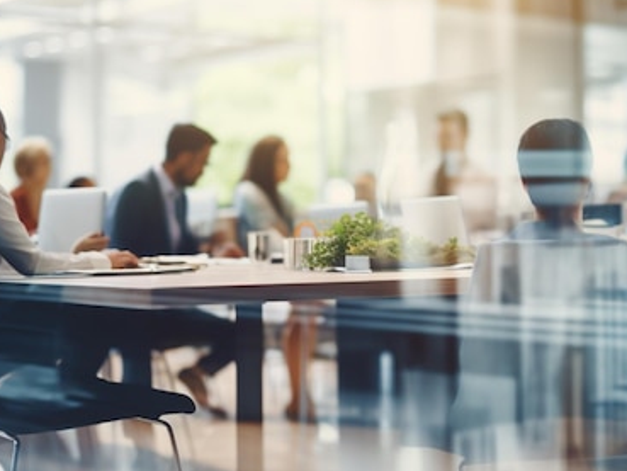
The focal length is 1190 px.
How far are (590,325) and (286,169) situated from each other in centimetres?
253

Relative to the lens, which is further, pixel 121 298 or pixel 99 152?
pixel 99 152

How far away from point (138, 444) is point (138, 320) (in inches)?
37.4

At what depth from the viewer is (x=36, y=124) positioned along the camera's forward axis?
6949 mm

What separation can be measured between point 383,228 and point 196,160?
122 cm

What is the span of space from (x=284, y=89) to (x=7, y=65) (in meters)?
2.89

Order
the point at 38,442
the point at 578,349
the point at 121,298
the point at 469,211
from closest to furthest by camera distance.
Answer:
the point at 121,298 → the point at 578,349 → the point at 38,442 → the point at 469,211

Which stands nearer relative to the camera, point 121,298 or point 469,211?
point 121,298

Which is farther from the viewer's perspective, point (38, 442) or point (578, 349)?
point (38, 442)

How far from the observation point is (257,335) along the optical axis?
3.04 metres

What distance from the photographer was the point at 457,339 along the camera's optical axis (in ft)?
11.0

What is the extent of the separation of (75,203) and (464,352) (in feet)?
4.95

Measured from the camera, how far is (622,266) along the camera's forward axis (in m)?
2.40

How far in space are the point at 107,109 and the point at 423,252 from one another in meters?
5.74

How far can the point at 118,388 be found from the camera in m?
2.61

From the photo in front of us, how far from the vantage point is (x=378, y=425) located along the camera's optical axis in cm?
472

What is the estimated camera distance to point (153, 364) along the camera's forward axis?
4.18 m

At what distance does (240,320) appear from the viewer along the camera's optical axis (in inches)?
119

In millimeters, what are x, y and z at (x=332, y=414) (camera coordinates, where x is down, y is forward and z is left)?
(740, 4915, -78)

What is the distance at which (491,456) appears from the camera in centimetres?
241

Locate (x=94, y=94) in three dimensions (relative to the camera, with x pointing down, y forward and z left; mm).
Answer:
(-980, 8332, 1521)

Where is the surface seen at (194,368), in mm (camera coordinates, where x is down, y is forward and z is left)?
(500, 4496, 448)

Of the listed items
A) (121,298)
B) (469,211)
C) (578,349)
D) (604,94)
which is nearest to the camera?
(121,298)
